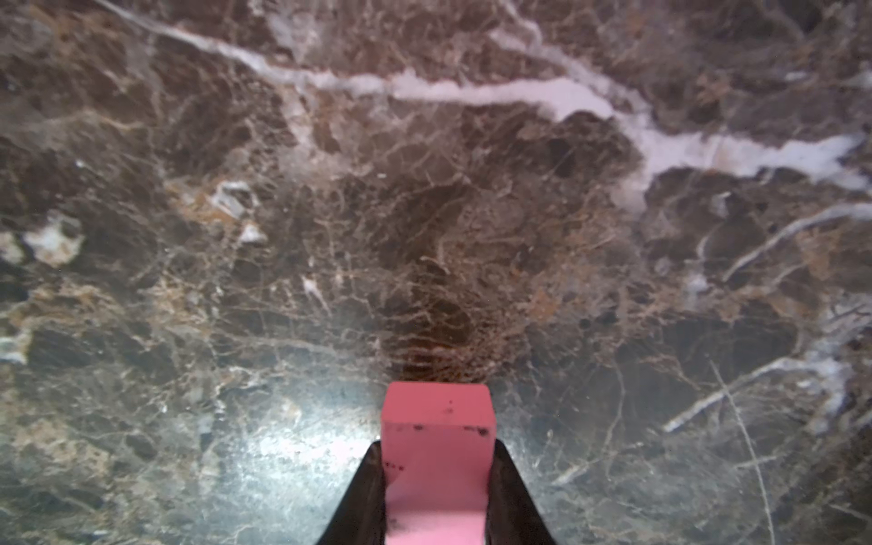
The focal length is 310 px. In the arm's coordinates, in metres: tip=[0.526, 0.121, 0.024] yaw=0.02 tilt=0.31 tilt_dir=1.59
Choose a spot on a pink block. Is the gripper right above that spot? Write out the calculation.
Pink block: at (437, 418)
Spot straight below the gripper: (434, 454)
Error right in the image ~ 0.000 m
Error up in the image ~ 0.021 m
Image right, in the arm's axes = (cos(yaw), sin(yaw)) = (cos(0.02), sin(0.02)) = (1.000, 0.020)
Image up, in the arm's axes = (-sin(yaw), cos(yaw)) = (-0.020, 1.000)
Move = error right * image right + error up * image up = 0.000 * (1.000, 0.020) + 0.021 * (-0.020, 1.000) = (0.000, 0.021) m
Target = tip + move = (0.526, 0.121) + (0.000, 0.021) = (0.526, 0.142) m
Length of the move = sqrt(0.000**2 + 0.021**2) = 0.021 m
Lined up (within 0.02 m)? 0.021 >= 0.02, so no
